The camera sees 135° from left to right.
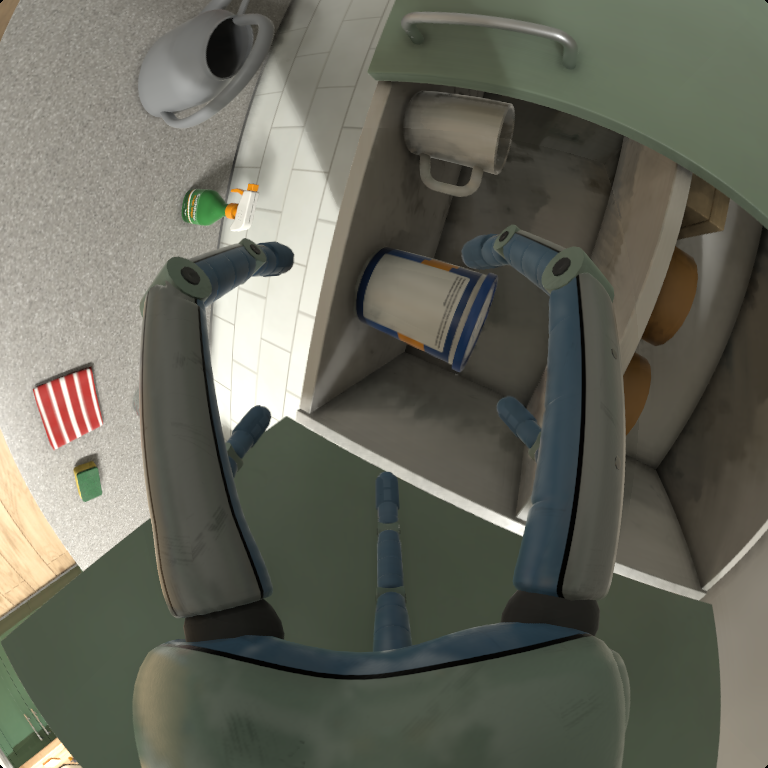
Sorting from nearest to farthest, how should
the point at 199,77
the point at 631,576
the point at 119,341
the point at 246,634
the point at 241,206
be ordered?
1. the point at 246,634
2. the point at 631,576
3. the point at 199,77
4. the point at 241,206
5. the point at 119,341

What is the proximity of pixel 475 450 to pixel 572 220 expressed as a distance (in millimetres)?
382

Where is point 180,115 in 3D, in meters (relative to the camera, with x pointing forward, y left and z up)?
(0.418, 0.424, 0.559)

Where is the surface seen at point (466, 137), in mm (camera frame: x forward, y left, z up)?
(230, -75, 223)

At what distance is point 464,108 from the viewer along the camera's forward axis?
215 mm

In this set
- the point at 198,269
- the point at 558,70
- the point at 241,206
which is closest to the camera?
the point at 198,269

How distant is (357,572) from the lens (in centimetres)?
20.8

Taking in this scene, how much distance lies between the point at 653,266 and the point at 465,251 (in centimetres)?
16.9

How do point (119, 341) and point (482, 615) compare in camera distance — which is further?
point (119, 341)

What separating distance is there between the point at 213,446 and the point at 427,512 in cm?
25.5

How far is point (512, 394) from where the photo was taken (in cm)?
54.0

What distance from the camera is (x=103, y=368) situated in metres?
0.541

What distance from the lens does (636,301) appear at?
0.188 m

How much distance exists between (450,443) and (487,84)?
364mm

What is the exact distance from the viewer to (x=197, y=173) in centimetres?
54.6

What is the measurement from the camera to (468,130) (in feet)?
0.734

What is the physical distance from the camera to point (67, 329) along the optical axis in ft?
1.394

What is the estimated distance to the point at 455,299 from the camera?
0.286m

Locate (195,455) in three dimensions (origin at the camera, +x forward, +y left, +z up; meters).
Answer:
(0.041, 0.028, -0.010)

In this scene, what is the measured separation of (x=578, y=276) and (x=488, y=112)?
269 mm

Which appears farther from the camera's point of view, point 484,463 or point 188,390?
point 484,463

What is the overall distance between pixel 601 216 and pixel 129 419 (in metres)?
1.086

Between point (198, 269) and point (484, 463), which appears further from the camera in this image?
point (484, 463)
